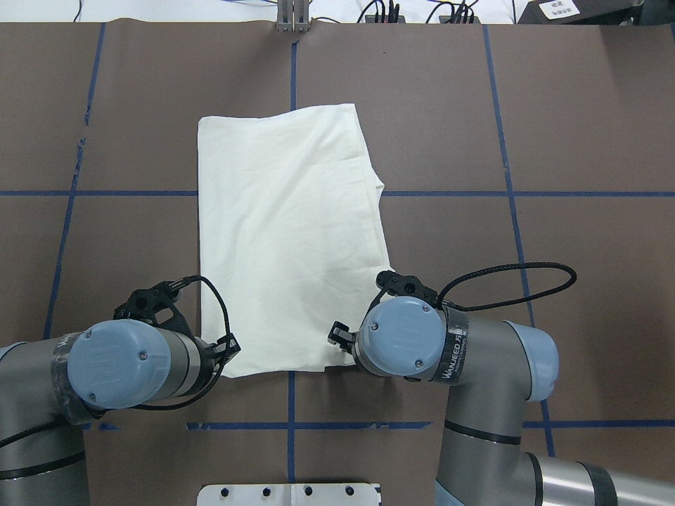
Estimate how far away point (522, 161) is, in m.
0.932
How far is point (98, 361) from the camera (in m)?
0.420
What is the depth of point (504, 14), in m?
1.198
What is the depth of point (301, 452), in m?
0.745
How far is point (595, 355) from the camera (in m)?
0.802
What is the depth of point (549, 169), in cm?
92.8
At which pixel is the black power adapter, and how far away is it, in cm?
(532, 12), 112.8 cm
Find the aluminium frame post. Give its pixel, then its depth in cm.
(292, 16), 99.3 cm
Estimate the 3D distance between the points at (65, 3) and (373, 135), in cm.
85.6
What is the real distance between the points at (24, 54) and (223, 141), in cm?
47.8
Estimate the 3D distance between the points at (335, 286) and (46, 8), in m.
1.009
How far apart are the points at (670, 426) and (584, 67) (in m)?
0.702
